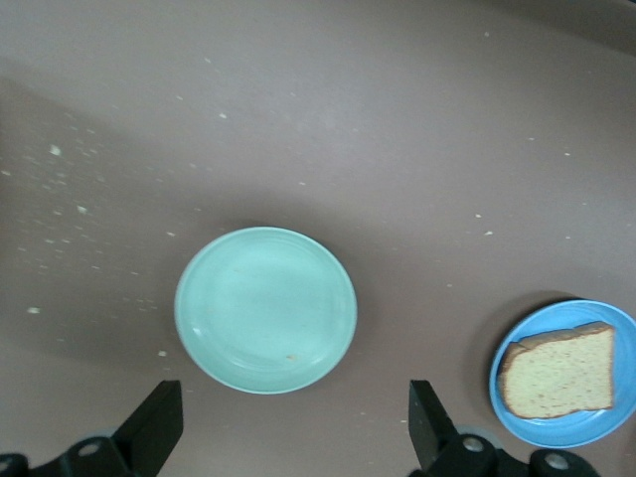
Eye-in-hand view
From the camera, how far is the spot at pixel [414, 168], in centimeters? Number only.
Answer:
43
From the camera, how far is the spot at pixel [592, 459], in centimeters? Number only.
Answer:
53
From the camera, how far is the spot at pixel [341, 205], in centimeters? Number only.
Answer:
43
From the camera, how far is the spot at pixel [391, 254], in centimeters? Number only.
Answer:
45
